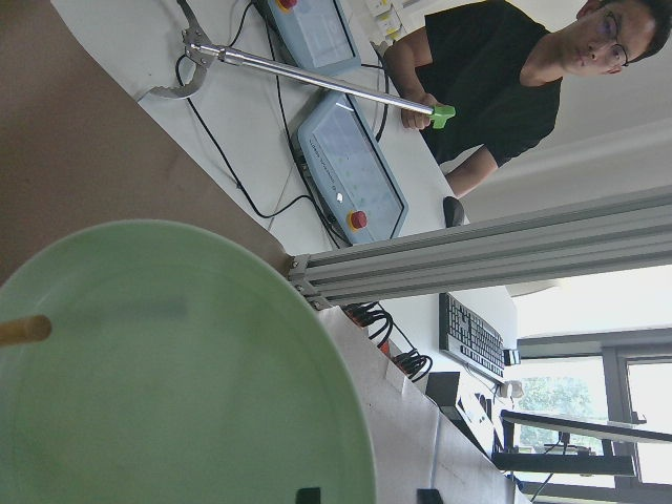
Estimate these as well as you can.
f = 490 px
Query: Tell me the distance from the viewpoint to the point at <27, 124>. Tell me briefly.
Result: Somewhere near 32.6 cm.
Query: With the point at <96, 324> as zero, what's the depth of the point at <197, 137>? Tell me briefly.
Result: 38.2 cm behind.
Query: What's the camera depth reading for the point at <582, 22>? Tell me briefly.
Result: That's 121.3 cm.
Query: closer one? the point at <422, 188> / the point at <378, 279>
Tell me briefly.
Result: The point at <378, 279> is in front.
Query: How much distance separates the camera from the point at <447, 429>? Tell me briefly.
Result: Estimated at 81.6 cm.
